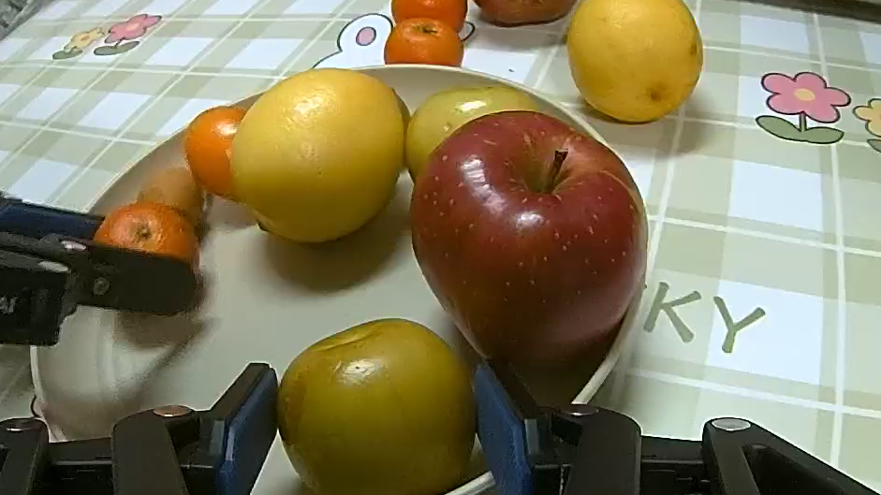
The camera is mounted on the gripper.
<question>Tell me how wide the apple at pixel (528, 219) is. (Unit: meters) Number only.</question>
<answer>0.056</answer>
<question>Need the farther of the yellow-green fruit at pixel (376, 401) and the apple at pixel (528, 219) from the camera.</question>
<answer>apple</answer>
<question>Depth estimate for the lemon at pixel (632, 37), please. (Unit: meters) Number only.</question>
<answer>0.238</answer>
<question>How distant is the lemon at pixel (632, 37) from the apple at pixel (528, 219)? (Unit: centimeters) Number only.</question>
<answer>12.4</answer>
